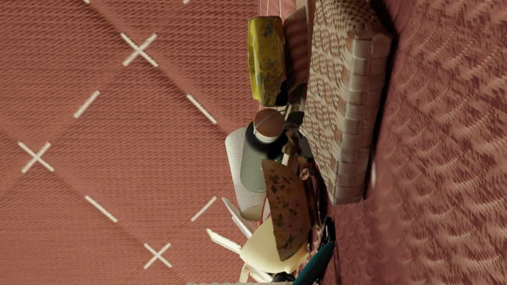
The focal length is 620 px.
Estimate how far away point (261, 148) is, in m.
0.886
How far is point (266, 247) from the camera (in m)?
0.952
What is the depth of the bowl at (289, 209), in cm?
85.2
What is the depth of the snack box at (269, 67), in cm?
88.0
